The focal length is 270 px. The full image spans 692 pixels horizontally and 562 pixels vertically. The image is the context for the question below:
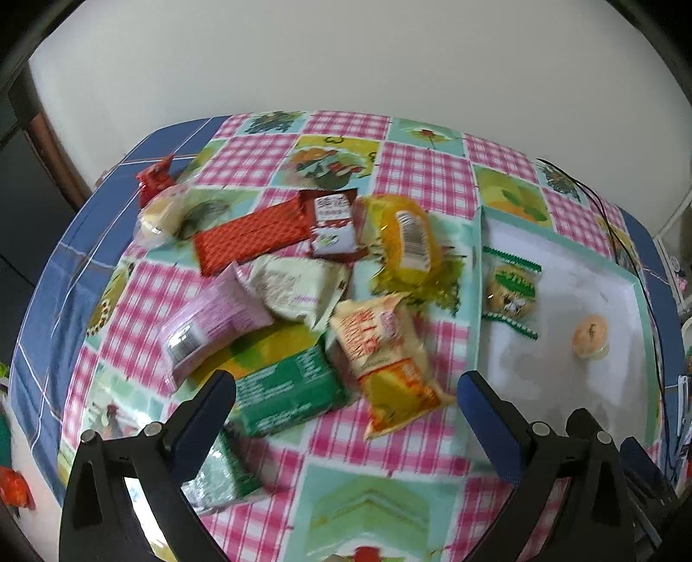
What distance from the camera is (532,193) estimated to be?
27.9 centimetres

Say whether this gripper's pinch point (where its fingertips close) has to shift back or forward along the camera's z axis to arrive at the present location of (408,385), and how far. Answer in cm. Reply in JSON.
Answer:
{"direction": "forward", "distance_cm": 2.1}

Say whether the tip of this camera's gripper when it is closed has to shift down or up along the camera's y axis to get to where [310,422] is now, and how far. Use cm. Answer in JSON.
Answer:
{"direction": "down", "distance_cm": 5.4}

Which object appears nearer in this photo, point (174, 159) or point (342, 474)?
point (342, 474)

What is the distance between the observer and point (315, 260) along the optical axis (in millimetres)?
212

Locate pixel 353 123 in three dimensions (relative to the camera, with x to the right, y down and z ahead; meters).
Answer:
(0.013, -0.260, 0.339)

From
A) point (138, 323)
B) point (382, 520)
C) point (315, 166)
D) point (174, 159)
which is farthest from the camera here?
point (174, 159)

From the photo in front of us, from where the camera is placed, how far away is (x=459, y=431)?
166mm

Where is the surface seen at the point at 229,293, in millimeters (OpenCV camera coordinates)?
(-82, -3, 177)

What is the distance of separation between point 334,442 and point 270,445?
0.151 ft

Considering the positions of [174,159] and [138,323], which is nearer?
[138,323]

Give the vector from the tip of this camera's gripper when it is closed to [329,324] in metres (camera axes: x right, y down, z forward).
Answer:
(-0.011, -0.015, 0.060)

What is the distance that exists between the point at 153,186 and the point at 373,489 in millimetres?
410

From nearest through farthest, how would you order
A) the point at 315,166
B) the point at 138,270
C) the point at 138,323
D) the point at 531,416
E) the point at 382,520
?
the point at 382,520
the point at 531,416
the point at 138,323
the point at 138,270
the point at 315,166

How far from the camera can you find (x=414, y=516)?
135mm

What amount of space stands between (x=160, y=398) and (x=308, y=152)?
0.324 metres

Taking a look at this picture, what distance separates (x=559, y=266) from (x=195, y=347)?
14.30 inches

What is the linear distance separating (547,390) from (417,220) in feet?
0.613

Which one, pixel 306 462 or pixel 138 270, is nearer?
pixel 306 462

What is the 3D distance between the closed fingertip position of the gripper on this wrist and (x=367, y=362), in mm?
33

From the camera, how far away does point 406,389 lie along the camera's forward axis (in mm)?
150

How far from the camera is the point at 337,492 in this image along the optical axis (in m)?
0.147

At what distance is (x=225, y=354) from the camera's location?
7.70 inches

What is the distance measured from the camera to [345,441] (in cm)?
16.6

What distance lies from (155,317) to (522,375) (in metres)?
0.337

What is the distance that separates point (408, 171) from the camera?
0.287 metres

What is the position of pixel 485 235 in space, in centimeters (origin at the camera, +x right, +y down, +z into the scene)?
(14.7, -6.4, 24.5)
